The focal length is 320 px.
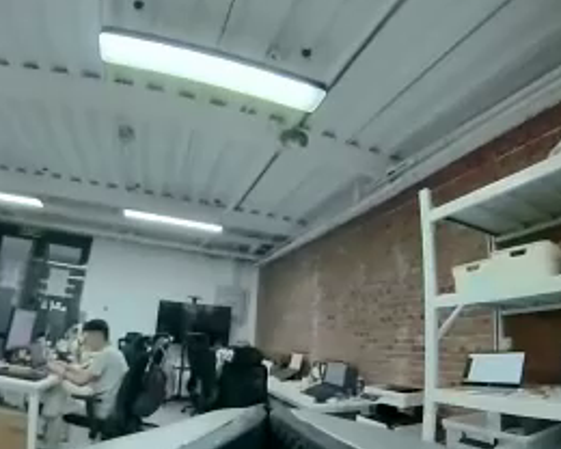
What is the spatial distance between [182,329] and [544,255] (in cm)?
504.1

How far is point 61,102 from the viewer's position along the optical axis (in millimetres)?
2124

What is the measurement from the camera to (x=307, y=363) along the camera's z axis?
12.089ft

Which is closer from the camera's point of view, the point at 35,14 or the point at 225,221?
the point at 35,14

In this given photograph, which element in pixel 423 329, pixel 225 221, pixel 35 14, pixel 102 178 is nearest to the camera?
pixel 35 14

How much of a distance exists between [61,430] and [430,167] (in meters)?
3.986

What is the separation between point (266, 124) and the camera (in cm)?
259.7

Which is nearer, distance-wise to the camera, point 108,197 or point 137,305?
point 108,197

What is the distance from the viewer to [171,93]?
2.363 metres

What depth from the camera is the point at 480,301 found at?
1.215 metres

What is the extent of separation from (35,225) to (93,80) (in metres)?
4.041

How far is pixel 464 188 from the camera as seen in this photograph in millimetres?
2176

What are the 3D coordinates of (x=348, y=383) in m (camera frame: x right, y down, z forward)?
(0.582, 1.331, 2.533)

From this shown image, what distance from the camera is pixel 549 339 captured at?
4.499 ft

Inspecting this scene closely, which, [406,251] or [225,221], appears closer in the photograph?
[406,251]

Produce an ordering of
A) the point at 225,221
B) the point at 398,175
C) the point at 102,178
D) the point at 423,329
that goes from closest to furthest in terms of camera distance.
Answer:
the point at 423,329 → the point at 398,175 → the point at 102,178 → the point at 225,221

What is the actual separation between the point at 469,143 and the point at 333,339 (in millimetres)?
2303

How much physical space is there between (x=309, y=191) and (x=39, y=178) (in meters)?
3.504

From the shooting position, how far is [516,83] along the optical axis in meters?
1.927

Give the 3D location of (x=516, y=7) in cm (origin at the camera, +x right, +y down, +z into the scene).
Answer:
(130.6, -122.4, 142.4)

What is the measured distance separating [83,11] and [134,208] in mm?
2624

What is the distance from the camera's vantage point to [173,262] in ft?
17.741

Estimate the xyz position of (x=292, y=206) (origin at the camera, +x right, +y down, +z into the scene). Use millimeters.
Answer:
(154, -240, 4222)
